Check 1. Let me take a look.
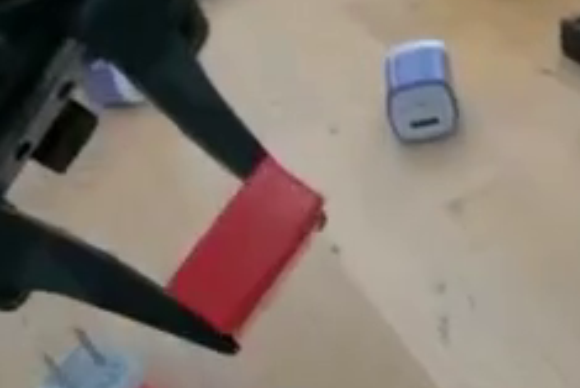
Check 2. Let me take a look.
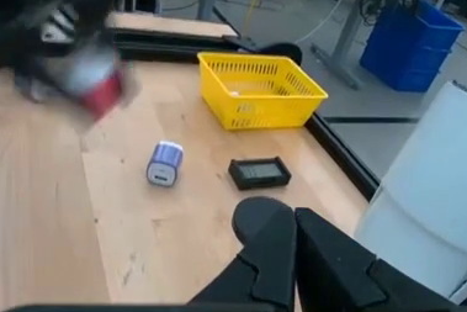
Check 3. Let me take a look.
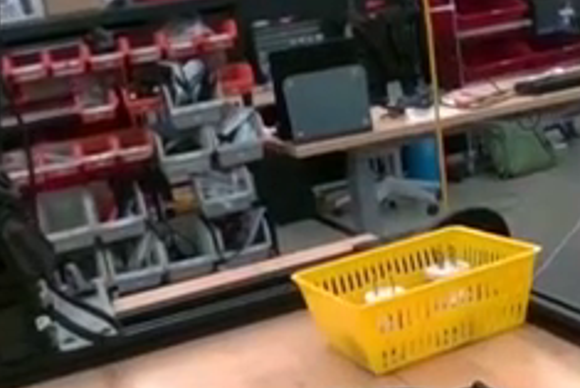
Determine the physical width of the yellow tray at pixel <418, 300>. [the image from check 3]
16.2 cm
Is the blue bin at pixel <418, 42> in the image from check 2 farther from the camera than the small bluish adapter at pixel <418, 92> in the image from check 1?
yes
